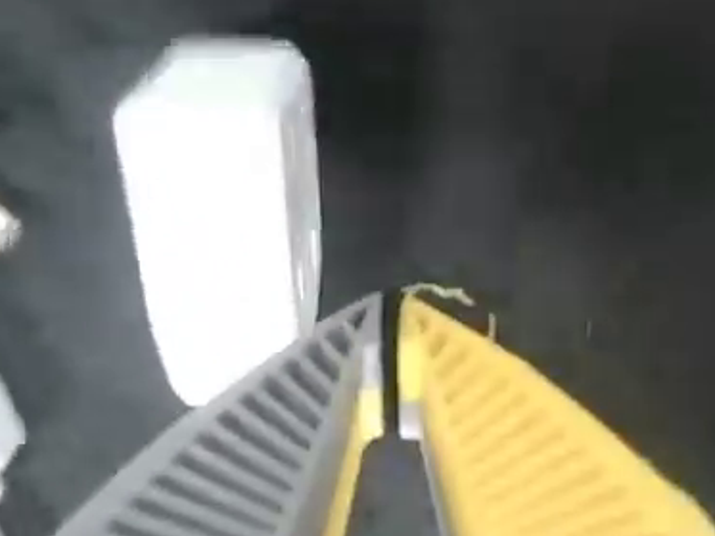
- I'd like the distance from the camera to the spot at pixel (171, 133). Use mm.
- About 115 millimetres.
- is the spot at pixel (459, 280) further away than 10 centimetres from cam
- Yes.
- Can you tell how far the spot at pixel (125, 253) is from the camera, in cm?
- About 16.3 centimetres.
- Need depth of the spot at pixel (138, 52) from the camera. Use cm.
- About 14.5 centimetres.
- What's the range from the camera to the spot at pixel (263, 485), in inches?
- About 3.7 inches.
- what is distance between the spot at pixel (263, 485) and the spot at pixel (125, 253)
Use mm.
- About 80 millimetres.
